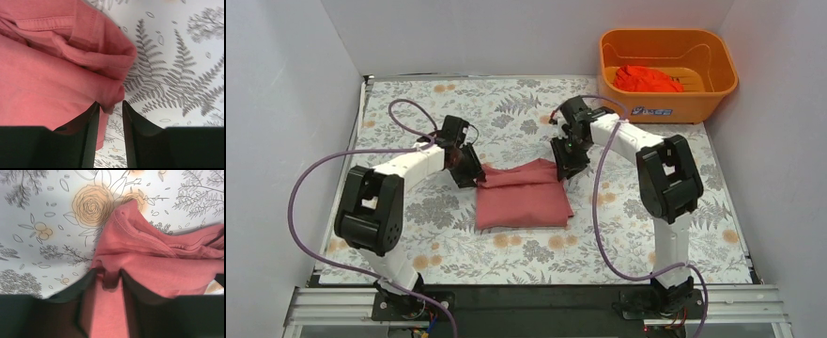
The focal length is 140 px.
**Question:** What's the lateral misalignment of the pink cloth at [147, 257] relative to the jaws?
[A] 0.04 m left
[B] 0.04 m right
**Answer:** B

